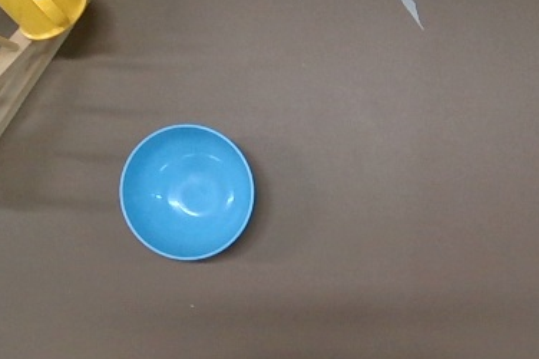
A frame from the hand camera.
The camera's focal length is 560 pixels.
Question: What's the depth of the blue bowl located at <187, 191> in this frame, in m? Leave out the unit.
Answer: 0.585

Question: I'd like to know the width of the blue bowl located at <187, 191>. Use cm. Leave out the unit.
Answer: 13.5

